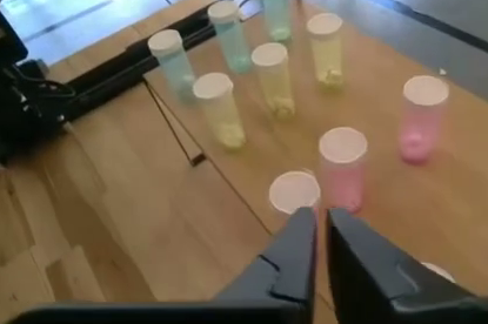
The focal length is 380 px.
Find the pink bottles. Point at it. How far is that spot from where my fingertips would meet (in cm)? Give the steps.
Where the fingertips would meet: at (325, 221), depth ≈ 10.9 cm
Pink bottles: at (343, 166), depth ≈ 21.1 cm
Forward = object depth - fingertip depth = 21.1 - 10.9 = 10.2 cm
Right of the fingertips ≈ 2.0 cm
Down from the fingertips ≈ -1.3 cm
Total distance = sqrt(forward^2 + right^2 + down^2) = sqrt(10.2^2 + 2.0^2 + (-1.3)^2) = 10.5 cm
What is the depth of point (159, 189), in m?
0.479
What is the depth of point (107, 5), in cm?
268.0
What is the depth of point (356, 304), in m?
0.074
